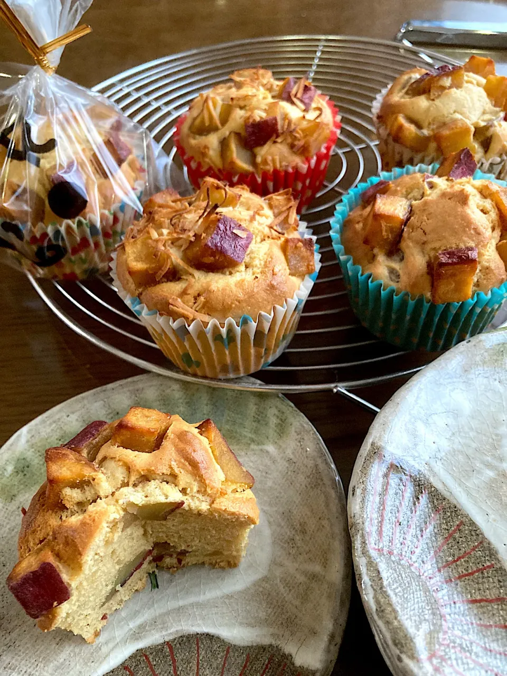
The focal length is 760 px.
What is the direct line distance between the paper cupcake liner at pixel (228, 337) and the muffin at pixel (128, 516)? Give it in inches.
2.6 inches
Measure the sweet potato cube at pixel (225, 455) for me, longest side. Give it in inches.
0.9 inches
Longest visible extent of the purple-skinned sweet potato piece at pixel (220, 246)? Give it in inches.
0.8 inches
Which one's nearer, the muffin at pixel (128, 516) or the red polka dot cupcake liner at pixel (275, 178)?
the muffin
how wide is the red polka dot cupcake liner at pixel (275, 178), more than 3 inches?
no
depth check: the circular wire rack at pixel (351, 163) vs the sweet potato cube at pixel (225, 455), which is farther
the circular wire rack
